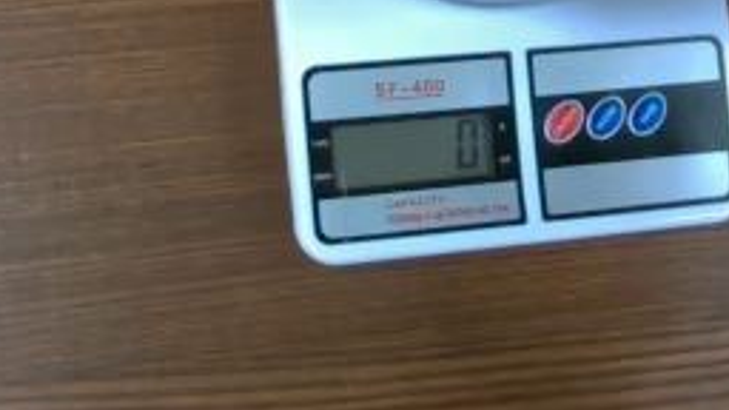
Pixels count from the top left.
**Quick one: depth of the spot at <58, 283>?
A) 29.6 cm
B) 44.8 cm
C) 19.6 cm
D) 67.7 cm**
A

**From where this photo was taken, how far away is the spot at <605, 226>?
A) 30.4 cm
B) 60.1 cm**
A

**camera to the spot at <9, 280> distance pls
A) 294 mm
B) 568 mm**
A

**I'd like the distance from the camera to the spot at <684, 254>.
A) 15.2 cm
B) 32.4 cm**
B

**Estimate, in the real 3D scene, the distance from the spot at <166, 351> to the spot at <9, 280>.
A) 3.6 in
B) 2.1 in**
B

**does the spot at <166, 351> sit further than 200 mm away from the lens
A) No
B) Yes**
B

